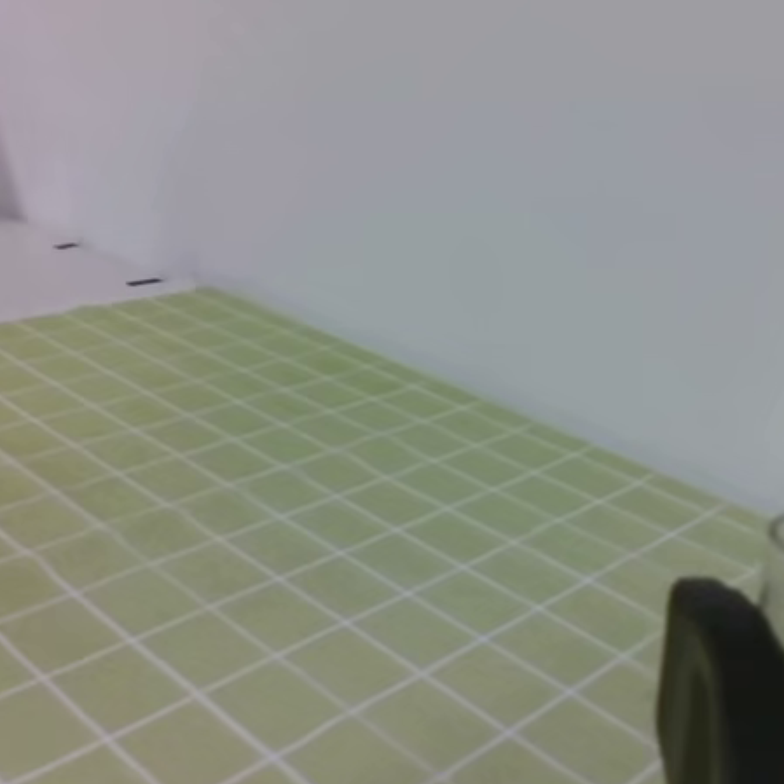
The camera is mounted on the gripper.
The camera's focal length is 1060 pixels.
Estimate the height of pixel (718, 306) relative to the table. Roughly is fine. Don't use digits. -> ten centimetres
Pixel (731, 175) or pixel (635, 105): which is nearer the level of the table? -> pixel (731, 175)
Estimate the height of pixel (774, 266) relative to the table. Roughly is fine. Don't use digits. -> thirteen centimetres
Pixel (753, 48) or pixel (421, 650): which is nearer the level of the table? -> pixel (421, 650)
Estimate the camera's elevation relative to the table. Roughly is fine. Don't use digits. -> twenty-six centimetres
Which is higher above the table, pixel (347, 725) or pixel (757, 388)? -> pixel (757, 388)
